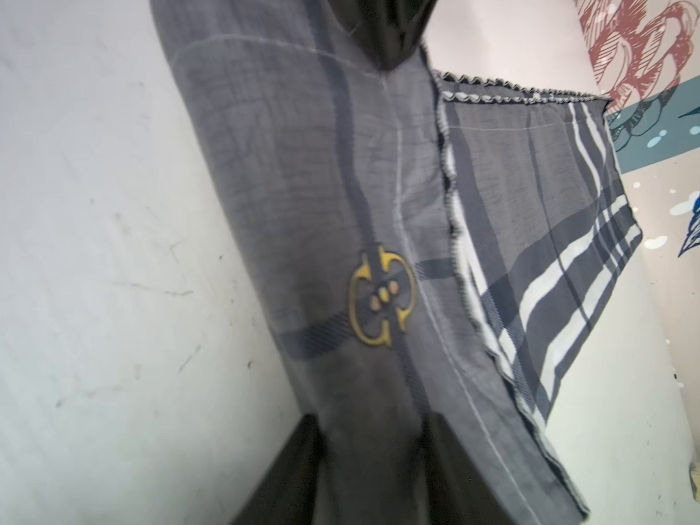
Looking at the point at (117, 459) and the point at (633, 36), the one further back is the point at (633, 36).
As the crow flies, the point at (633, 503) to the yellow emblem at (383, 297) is 410 millimetres.
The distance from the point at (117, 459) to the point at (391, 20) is 153 millimetres.
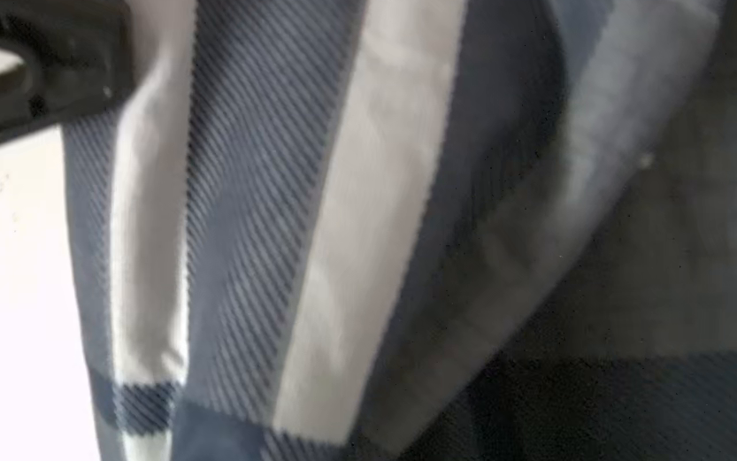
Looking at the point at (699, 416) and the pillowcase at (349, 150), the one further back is the point at (699, 416).
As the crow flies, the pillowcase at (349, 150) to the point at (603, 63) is 31 millimetres.
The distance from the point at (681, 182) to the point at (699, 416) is 32 millimetres.
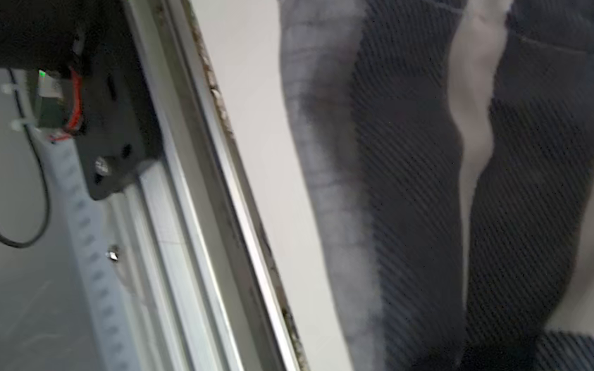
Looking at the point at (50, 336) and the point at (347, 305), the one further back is the point at (50, 336).
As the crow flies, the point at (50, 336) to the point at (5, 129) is 148 millimetres.
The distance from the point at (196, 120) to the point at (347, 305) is 191 millimetres.
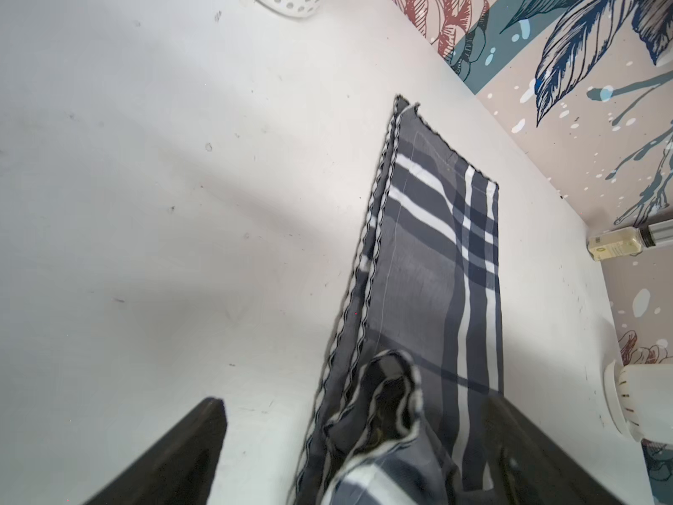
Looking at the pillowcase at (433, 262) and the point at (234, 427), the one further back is the pillowcase at (433, 262).
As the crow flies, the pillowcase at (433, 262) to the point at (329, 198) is 129 millimetres.
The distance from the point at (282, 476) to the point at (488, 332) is 253 millimetres.
